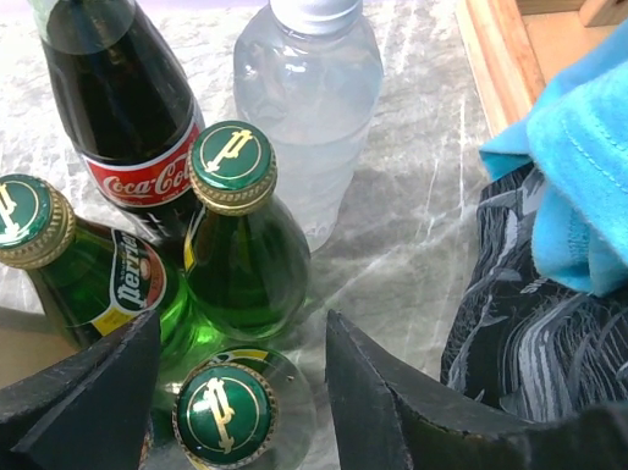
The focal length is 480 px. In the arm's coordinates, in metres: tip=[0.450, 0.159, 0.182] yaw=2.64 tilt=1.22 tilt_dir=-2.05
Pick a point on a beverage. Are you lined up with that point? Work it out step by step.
Beverage: at (124, 98)
Going straight down, the gripper lands at: (264, 382)
Gap right in the image ≈ -0.043 m
Gap up in the image ≈ 0.080 m
Image right, in the arm's axes = (cos(yaw), sin(yaw)) = (cos(2.64), sin(2.64)) = (-0.877, 0.481)
Image up, in the arm's axes = (-sin(yaw), cos(yaw)) = (-0.481, -0.877)
Move = gap right × image right + gap up × image up = -0.043 × (-0.877, 0.481) + 0.080 × (-0.481, -0.877) = (-0.001, -0.091) m
Goal = tip + move = (0.450, 0.159) + (-0.001, -0.091) = (0.449, 0.068) m
Length of the move = √((-0.001)² + (-0.091)²) = 0.091 m
Lined up (within 0.02 m)? 0.091 ≥ 0.02, so no
